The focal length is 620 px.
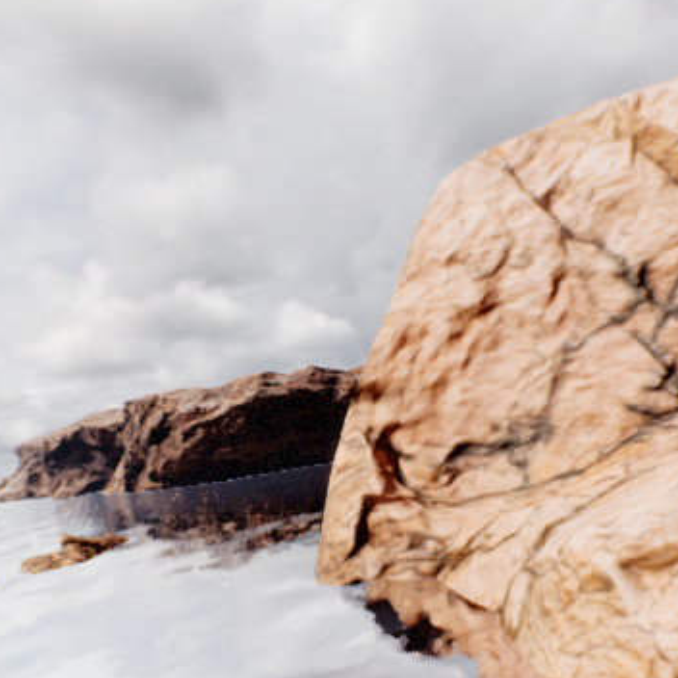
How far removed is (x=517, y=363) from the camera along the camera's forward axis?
42098mm

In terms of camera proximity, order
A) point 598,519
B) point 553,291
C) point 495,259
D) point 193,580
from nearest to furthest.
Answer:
1. point 598,519
2. point 193,580
3. point 553,291
4. point 495,259

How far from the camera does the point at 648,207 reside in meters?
40.7

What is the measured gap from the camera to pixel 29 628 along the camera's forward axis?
33.3 metres

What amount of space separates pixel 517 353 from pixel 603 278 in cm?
688

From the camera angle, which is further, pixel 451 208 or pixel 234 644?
pixel 451 208

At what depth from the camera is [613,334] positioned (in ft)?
129

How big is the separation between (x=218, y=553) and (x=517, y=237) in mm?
32074

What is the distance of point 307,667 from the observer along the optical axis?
2321 cm

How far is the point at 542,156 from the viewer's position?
4897cm

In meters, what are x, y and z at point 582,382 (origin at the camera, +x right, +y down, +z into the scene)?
(14.68, 2.91, 38.58)

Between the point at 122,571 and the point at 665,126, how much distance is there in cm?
4718

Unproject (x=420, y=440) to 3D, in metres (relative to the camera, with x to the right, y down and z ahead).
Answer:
(5.62, 7.28, 43.00)

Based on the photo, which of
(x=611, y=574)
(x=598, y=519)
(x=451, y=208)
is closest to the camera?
(x=611, y=574)

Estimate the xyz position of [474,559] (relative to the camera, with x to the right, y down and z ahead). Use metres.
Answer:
(6.83, 11.26, 30.37)

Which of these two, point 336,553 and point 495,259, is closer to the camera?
point 336,553

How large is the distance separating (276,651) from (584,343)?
1053 inches

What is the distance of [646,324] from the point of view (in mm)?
38585

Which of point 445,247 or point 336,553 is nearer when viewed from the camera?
point 336,553

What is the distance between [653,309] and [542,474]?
461 inches

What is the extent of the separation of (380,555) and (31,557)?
114 ft

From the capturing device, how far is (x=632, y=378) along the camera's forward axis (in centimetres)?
3698

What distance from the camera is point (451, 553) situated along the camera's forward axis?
32.3 meters
